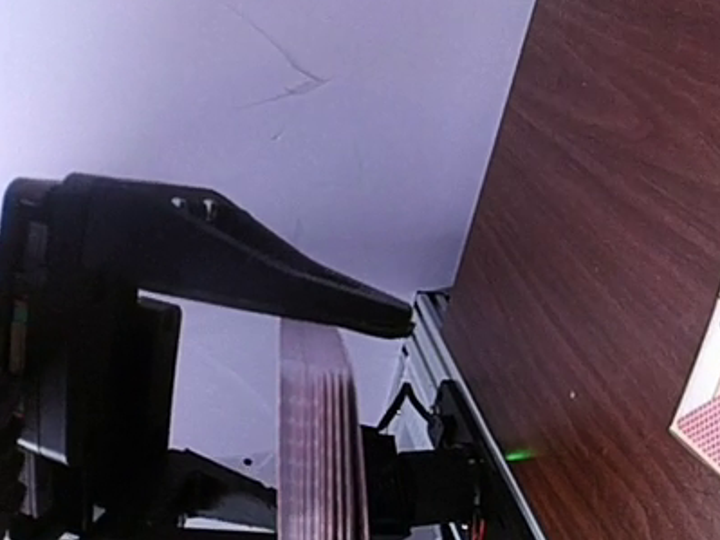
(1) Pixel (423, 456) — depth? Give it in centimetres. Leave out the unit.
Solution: 46.7
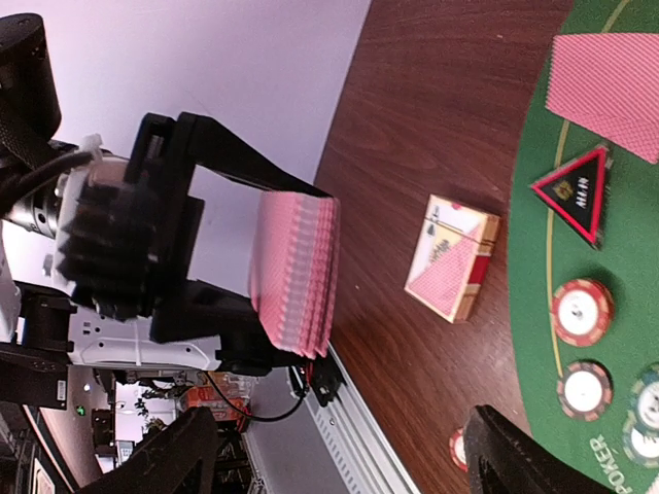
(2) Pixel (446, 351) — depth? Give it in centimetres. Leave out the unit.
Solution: 28.8
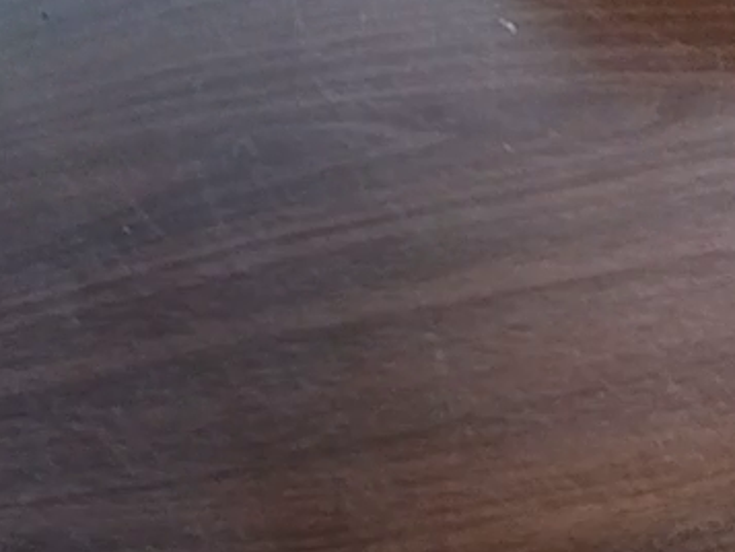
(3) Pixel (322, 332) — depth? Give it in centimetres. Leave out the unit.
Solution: 15.9
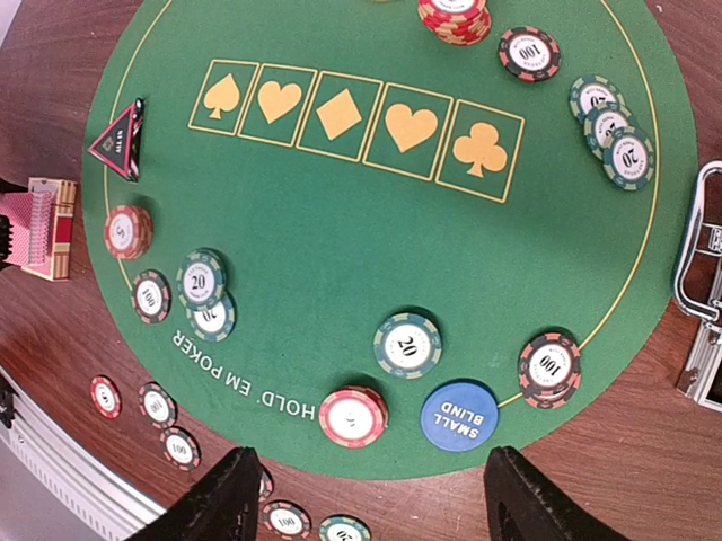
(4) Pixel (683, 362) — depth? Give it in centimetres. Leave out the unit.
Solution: 19.5
